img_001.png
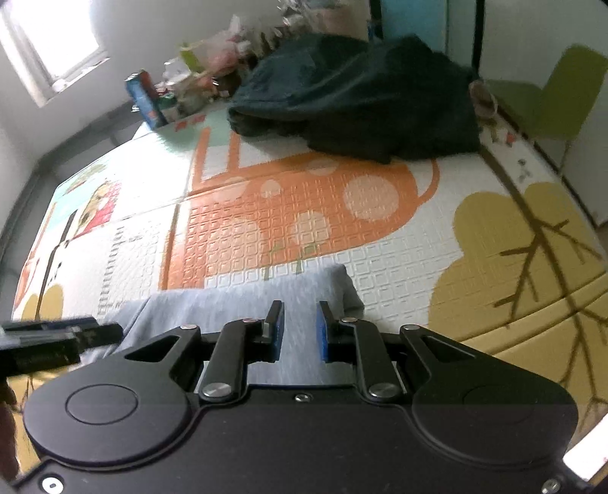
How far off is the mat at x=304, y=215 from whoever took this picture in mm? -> Around 357 millimetres.
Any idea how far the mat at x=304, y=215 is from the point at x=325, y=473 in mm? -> Approximately 329 millimetres.
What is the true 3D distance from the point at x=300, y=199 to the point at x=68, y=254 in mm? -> Around 462 millimetres, point to point.
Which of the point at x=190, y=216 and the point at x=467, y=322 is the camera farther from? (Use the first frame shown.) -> The point at x=190, y=216 is deeper.
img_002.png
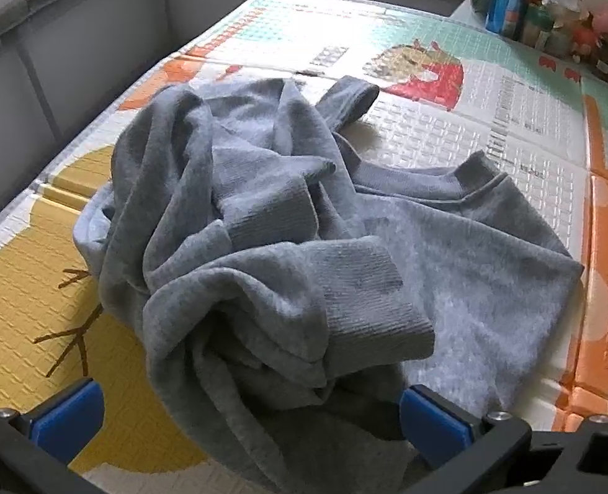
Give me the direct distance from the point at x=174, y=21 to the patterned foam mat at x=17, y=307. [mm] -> Around 1735 millimetres, point to point.
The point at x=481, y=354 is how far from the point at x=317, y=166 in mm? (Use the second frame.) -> 171 millimetres or so.
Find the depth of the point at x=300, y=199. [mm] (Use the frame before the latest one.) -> It's about 373 millimetres away.
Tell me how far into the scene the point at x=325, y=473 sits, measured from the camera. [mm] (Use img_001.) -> Looks like 35 millimetres.
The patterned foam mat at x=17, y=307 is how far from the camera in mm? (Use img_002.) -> Its depth is about 351 millimetres.
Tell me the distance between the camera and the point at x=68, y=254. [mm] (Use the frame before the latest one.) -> It's 423 millimetres away.
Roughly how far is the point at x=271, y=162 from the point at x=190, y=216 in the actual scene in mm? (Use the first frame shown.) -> roughly 148 millimetres
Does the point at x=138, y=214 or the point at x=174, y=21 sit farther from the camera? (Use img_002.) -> the point at x=174, y=21
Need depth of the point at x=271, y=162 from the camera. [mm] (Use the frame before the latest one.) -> Around 433 millimetres.
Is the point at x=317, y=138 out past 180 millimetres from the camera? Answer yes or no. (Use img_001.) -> Yes
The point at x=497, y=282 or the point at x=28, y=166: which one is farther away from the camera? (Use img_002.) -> The point at x=28, y=166 is deeper.
